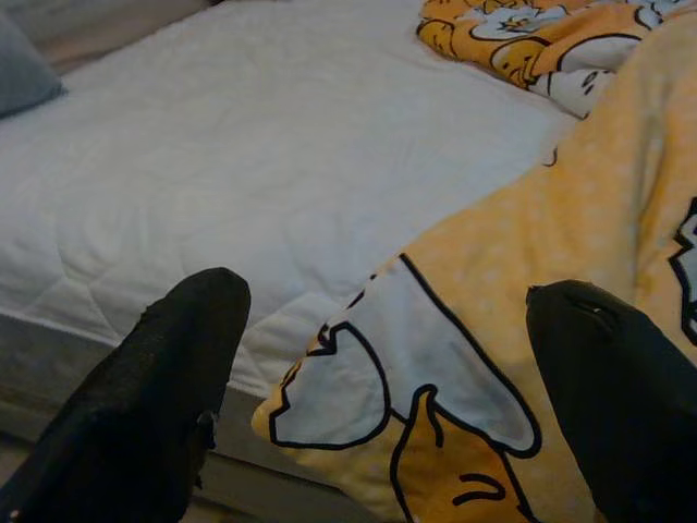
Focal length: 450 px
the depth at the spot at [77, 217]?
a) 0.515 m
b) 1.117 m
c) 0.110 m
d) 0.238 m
a)
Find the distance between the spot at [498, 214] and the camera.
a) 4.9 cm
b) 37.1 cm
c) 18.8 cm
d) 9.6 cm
b)
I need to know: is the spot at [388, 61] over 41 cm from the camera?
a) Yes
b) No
a)
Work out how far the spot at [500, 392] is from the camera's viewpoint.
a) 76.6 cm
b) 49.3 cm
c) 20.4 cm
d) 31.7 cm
d)
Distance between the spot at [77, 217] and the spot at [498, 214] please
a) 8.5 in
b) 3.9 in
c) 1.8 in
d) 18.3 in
d)
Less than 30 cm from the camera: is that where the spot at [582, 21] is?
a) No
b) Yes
a)
